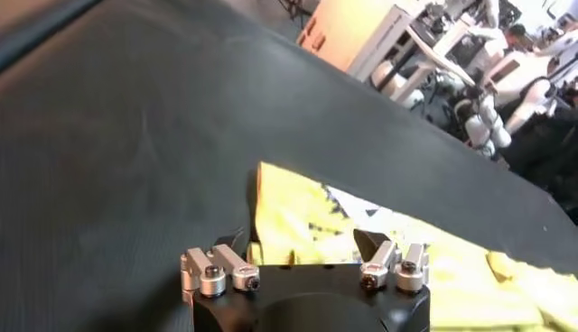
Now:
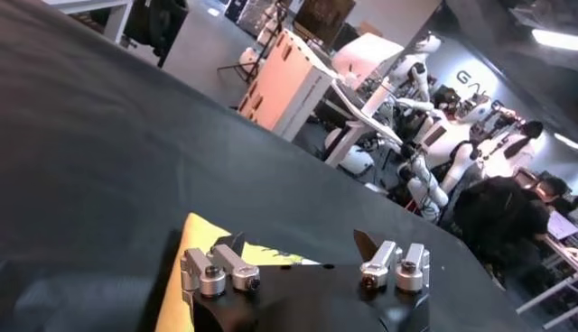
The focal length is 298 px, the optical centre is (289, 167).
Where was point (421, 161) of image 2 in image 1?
[489, 101]
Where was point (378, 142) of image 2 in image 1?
[437, 79]
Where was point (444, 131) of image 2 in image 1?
[517, 65]
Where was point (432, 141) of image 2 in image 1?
[500, 76]
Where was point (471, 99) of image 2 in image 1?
[558, 27]
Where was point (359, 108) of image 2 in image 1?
[431, 47]
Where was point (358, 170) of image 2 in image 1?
[408, 106]
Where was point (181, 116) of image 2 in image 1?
[325, 93]
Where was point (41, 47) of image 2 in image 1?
[211, 36]
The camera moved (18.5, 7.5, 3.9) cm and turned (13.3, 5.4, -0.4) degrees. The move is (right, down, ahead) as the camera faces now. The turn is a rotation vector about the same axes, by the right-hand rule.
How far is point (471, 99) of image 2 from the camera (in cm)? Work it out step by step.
Same point in image 1: (558, 27)
Lens distortion: small
Corrected for the turn = (558, 27) rotated by (-13.3, -5.4, 0.4) degrees = (495, 113)
Parallax in x = 495 - 471 = 24 px
Pixels from centre = 495 - 289 = 206 px
Depth = (focal length × move right - pixels from centre × move ahead) / parallax = (298 × 18.5 - 206 × 3.9) / 24 = (5513 - 803.4) / 24 = 4709.6 / 24 = 196.2 cm
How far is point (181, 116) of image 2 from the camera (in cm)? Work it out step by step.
Same point in image 1: (325, 93)
Lens distortion: small
Corrected for the turn = (325, 93) rotated by (-13.3, -5.4, 0.4) degrees = (296, 164)
Parallax in x = 296 - 181 = 115 px
Pixels from centre = 296 - 289 = 7 px
Depth = (focal length × move right - pixels from centre × move ahead) / parallax = (298 × 18.5 - 7 × 3.9) / 115 = (5513 - 27.3) / 115 = 5485.7 / 115 = 47.7 cm
